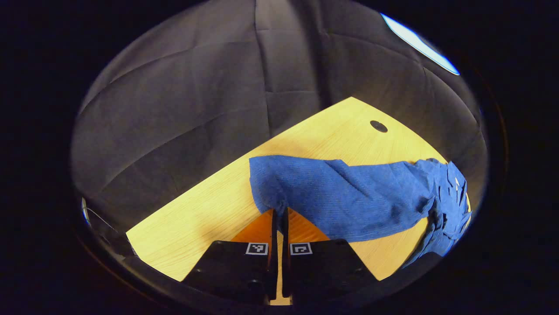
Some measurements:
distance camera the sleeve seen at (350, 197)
Estimated at 16.6 cm.
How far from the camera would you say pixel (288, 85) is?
It's about 50.0 cm away.
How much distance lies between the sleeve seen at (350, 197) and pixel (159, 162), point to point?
60.9 cm or so.
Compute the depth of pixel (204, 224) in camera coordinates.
Maybe 13.8 cm.
